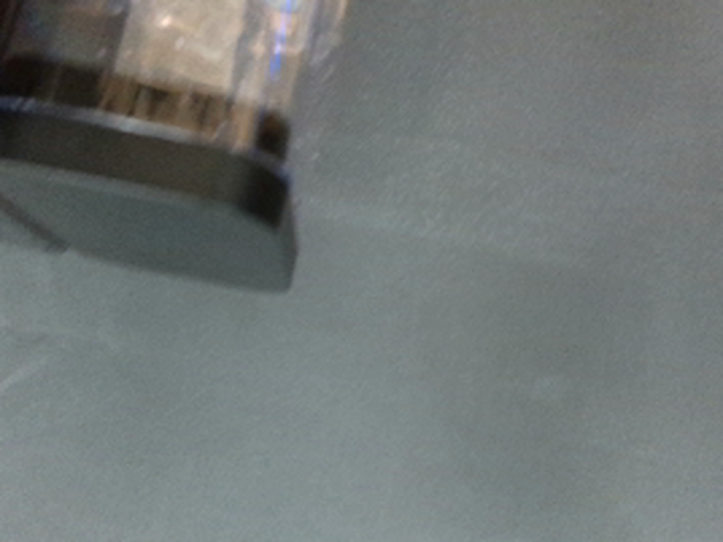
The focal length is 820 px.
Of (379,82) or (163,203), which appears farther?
(379,82)

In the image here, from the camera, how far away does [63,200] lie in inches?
8.40

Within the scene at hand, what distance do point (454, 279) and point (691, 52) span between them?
181 mm

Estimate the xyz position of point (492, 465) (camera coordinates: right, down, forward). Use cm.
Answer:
(6.1, 9.1, 38.7)

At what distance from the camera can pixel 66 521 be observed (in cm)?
37.1

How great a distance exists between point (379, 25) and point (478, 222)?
0.12 metres

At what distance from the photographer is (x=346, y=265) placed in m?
0.40

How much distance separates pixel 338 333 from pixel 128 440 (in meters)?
0.11

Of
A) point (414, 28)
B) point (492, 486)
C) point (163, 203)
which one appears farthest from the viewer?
point (414, 28)

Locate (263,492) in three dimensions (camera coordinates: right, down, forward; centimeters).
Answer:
(-4.5, 10.1, 38.0)

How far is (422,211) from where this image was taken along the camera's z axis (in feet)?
1.35

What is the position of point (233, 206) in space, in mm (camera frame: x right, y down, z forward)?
(-30, -15, 194)

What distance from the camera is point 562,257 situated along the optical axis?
41.0 cm

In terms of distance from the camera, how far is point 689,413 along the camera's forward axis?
39.7cm

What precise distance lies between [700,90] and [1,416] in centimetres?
38.0

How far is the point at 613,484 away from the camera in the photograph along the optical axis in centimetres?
38.8

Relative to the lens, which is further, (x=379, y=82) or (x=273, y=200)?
(x=379, y=82)

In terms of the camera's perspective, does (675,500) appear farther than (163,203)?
Yes

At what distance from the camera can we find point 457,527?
0.38 m

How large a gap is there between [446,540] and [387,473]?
40 millimetres

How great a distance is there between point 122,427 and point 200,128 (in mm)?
225

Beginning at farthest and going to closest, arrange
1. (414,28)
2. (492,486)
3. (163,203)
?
(414,28) → (492,486) → (163,203)

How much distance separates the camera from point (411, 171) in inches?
16.35
